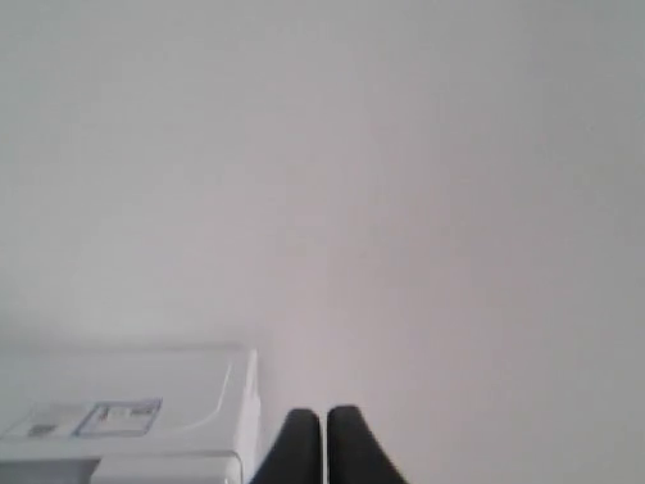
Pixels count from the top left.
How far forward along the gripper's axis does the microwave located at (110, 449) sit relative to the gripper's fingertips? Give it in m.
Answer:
0.221 m
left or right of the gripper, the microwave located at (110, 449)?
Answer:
Left
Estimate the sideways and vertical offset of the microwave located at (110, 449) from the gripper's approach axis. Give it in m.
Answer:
0.125 m left; 0.155 m down
